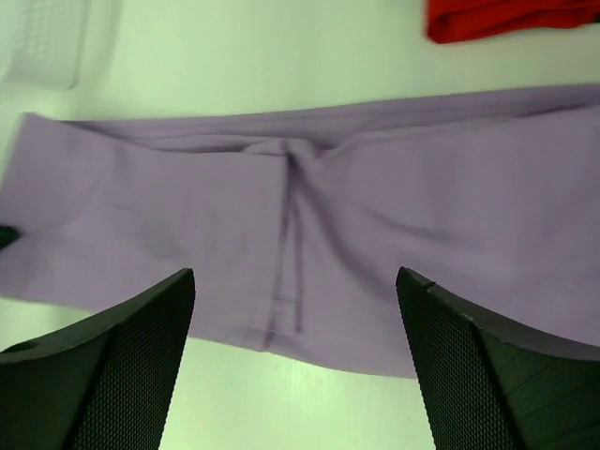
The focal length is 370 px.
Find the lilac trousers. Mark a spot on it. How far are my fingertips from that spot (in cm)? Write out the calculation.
Where the fingertips would meet: pixel (293, 277), depth ~ 14.9 cm
Lilac trousers: pixel (394, 198), depth ~ 33.6 cm
Forward = object depth - fingertip depth = 33.6 - 14.9 = 18.7 cm
Right of the fingertips ~ 9.0 cm
Down from the fingertips ~ -4.6 cm
Straight-line distance = sqrt(forward**2 + right**2 + down**2) = sqrt(18.7**2 + 9.0**2 + (-4.6)**2) = 21.3 cm
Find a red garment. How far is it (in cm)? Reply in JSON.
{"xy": [507, 16], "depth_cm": 28.0}
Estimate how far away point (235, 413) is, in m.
0.39
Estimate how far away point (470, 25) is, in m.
0.29
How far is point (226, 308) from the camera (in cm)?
39.4
